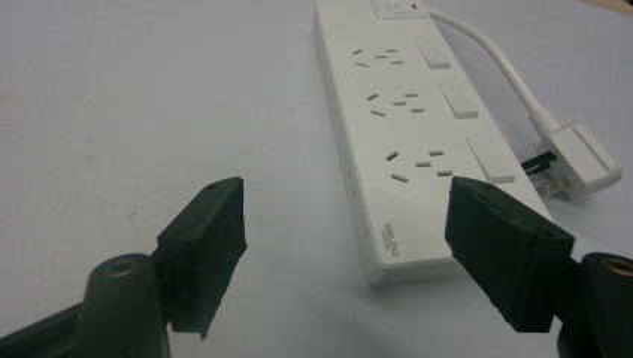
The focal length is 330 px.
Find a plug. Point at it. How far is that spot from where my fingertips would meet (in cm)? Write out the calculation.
Where the fingertips would meet: at (341, 203), depth ≈ 11.2 cm
Plug: at (585, 170), depth ≈ 15.9 cm
Forward = object depth - fingertip depth = 15.9 - 11.2 = 4.7 cm
Right of the fingertips ≈ 12.5 cm
Down from the fingertips ≈ -1.3 cm
Distance = √(forward² + right² + down²) = √(4.7² + 12.5² + (-1.3)²) = 13.4 cm
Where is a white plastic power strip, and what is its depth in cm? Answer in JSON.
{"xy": [418, 134], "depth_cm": 17.3}
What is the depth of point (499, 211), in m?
0.08
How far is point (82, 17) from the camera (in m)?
0.27
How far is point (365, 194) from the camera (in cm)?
15.0
